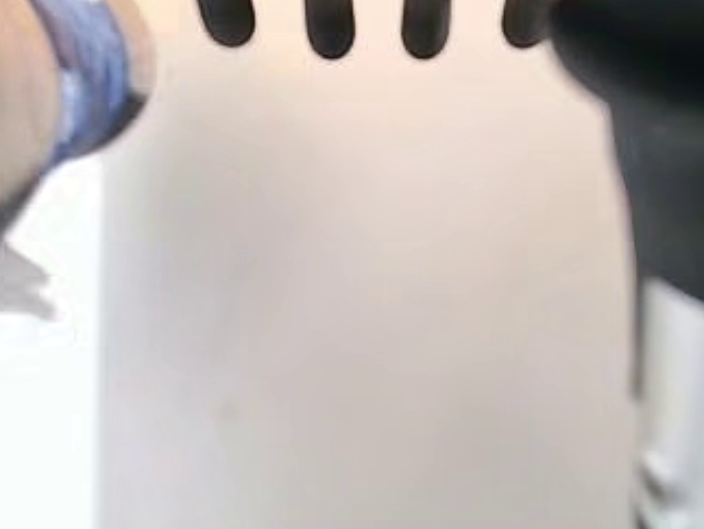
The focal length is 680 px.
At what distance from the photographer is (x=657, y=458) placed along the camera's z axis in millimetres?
74

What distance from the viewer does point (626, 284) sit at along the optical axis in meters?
0.160

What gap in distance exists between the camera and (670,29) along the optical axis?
0.169 ft

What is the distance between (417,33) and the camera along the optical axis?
0.578 feet

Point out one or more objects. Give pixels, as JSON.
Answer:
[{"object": "bottle", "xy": [88, 66]}]

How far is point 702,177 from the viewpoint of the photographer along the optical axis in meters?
0.054

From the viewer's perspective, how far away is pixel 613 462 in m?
0.135
